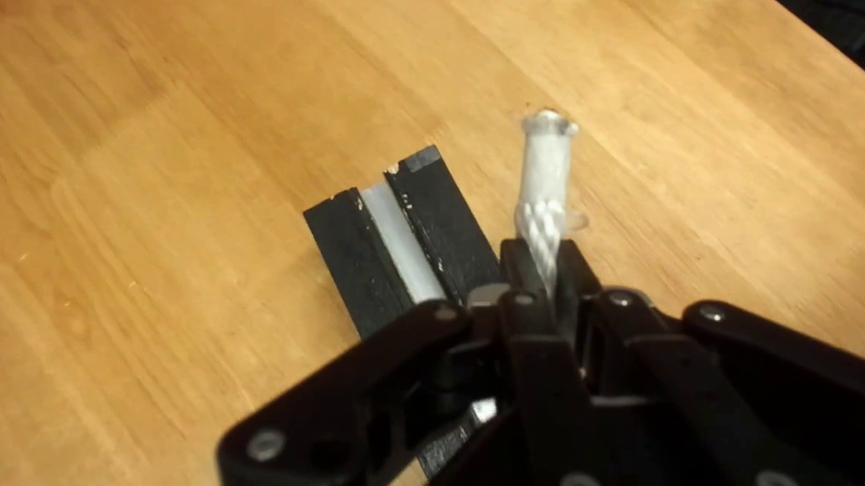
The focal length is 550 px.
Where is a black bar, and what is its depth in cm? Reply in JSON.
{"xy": [451, 227], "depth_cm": 23.9}
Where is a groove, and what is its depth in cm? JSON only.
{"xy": [404, 246], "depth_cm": 24.1}
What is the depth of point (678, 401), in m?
0.087
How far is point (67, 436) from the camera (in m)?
0.278
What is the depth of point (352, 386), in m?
0.096
